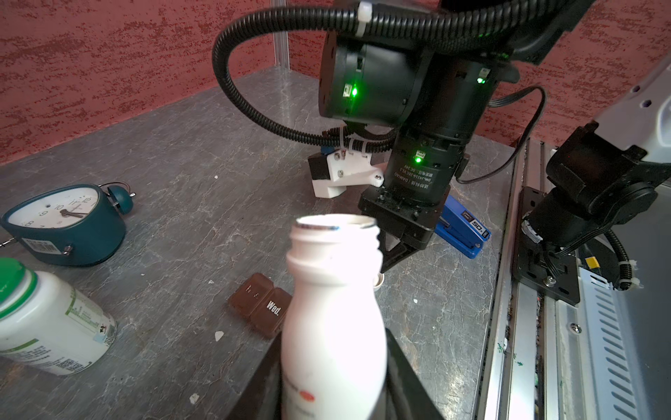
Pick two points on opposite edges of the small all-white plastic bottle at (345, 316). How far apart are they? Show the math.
Real size ≈ 2.9 cm
Edge pixels: (285, 316), (381, 316)
Size in the image = 381 - 285 = 96 px
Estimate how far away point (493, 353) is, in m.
0.25
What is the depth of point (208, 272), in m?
0.28
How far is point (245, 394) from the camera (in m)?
0.07
